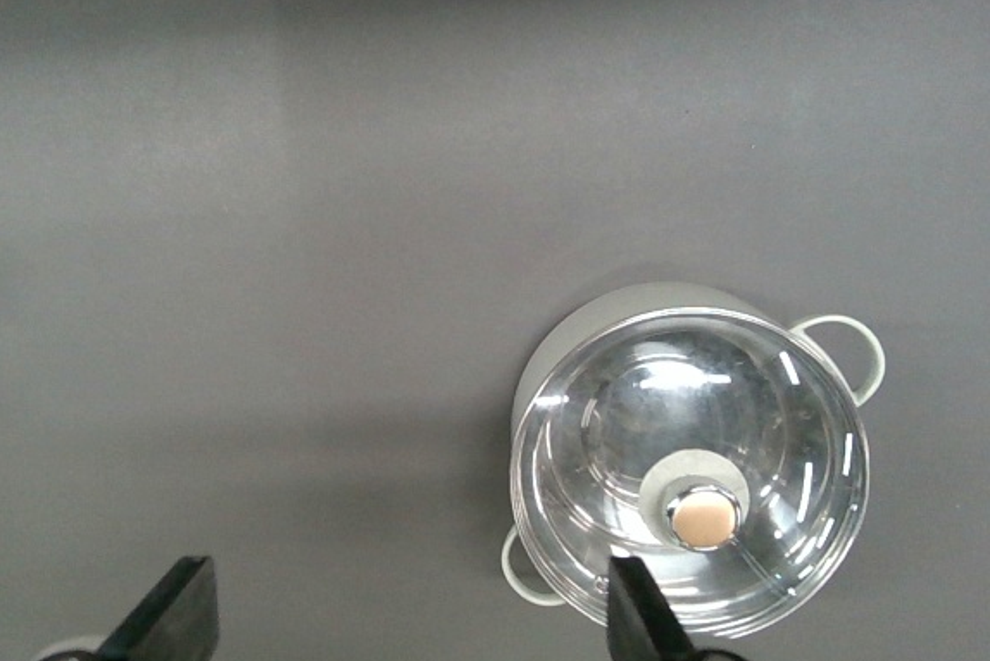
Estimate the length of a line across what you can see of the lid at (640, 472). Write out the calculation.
Actual size ≈ 24.0 cm
Opposite edges: (513, 472), (866, 472)
Apparent size = 866 − 513 = 353 px
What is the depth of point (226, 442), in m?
0.649
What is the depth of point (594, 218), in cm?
56.4
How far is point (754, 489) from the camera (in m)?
0.535
